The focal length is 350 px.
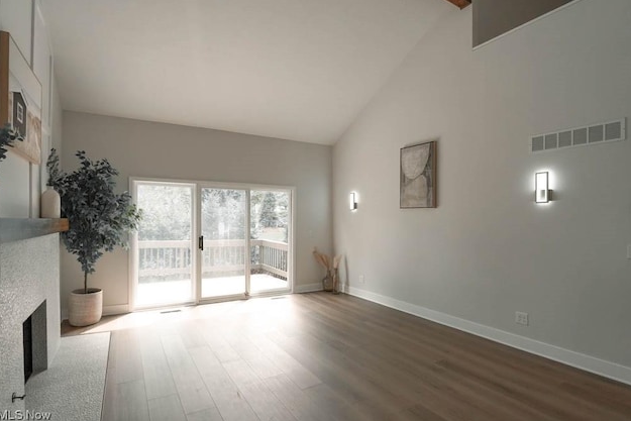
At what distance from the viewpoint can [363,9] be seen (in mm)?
4402

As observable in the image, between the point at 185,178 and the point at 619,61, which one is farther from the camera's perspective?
the point at 185,178

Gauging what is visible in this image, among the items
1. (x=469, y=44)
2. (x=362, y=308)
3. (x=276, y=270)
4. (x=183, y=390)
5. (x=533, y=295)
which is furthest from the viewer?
(x=276, y=270)

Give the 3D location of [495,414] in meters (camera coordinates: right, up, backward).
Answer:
(1.28, -1.46, -2.49)

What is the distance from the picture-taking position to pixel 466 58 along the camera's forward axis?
14.5 ft

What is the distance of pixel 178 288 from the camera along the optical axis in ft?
18.5

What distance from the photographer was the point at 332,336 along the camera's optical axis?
417cm

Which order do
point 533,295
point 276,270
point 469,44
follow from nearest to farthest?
1. point 533,295
2. point 469,44
3. point 276,270

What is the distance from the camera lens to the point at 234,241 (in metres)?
6.06

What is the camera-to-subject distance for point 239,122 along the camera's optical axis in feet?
19.3

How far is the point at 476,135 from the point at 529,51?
1.00 meters

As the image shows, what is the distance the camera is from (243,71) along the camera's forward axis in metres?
4.91

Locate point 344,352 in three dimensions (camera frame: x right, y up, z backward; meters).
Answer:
(0.31, -1.49, -3.66)

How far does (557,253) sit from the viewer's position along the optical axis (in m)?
3.49

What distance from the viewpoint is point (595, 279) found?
3224mm

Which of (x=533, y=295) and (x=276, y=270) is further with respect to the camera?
(x=276, y=270)

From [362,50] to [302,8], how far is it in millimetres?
1170

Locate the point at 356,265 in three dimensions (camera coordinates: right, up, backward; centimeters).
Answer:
(75, -99, -635)

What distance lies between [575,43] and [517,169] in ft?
4.20

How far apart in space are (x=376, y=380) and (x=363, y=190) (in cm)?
368

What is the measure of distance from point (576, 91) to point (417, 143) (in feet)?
6.61

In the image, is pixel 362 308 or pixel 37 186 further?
pixel 362 308

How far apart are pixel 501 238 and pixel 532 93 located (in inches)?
63.0
